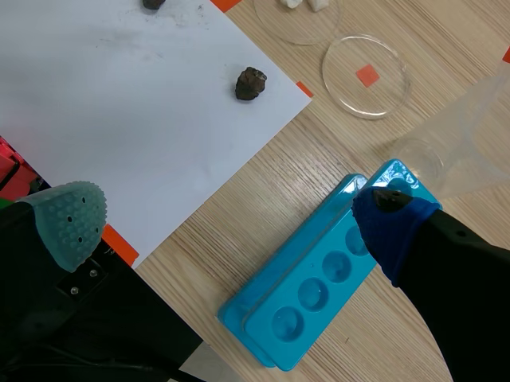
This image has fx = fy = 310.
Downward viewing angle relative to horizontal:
74 deg
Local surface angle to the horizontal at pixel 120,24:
1 deg
